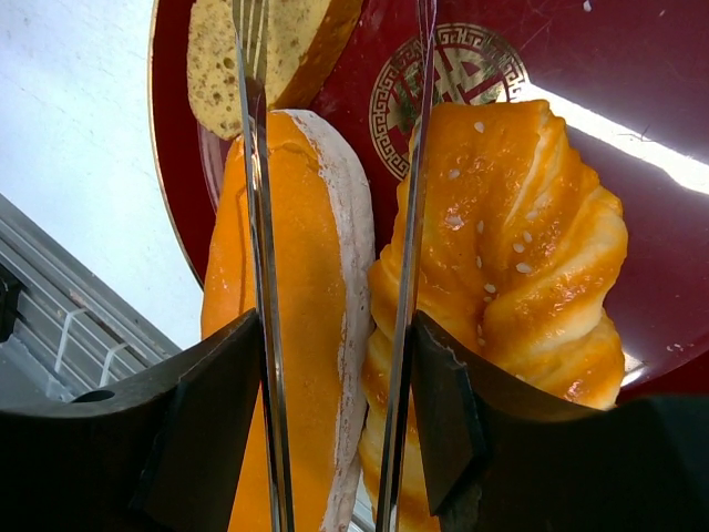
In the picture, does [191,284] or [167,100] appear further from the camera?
[191,284]

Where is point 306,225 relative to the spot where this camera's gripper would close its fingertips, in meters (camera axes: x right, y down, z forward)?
(-0.013, -0.035, 0.024)

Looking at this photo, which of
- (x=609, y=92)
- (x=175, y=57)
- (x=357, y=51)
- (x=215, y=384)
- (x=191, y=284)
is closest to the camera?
(x=215, y=384)

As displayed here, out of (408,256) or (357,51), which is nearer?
(408,256)

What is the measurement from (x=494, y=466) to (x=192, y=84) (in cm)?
21.5

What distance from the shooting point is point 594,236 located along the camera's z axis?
139 mm

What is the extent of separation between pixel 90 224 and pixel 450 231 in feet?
0.883

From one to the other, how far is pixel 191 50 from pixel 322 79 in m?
0.065

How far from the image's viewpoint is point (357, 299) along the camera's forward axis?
0.173 metres

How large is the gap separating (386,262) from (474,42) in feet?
0.323

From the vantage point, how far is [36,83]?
11.77 inches

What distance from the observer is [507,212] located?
145 mm

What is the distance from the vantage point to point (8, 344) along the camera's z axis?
38.3 centimetres

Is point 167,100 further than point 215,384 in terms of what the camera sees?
Yes

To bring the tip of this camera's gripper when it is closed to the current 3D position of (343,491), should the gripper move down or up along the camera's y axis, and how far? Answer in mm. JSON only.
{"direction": "down", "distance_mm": 73}

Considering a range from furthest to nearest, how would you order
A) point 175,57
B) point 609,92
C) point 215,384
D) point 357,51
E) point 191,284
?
point 191,284, point 175,57, point 357,51, point 609,92, point 215,384

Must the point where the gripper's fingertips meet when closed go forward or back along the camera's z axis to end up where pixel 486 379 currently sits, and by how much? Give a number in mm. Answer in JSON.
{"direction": "back", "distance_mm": 61}

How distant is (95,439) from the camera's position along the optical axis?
0.053m

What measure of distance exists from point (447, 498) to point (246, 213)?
136mm

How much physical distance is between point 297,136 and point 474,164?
72 millimetres

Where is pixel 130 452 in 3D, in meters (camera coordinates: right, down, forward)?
(-0.032, 0.026, 0.061)

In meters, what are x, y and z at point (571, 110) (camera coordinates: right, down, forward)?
(0.085, -0.063, 0.168)

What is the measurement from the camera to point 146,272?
29.0cm

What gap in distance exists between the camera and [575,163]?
0.481ft

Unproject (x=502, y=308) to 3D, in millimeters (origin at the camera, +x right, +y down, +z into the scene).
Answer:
(50, 12, 148)

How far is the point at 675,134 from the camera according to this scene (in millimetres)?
156

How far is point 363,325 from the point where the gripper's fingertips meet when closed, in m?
0.028
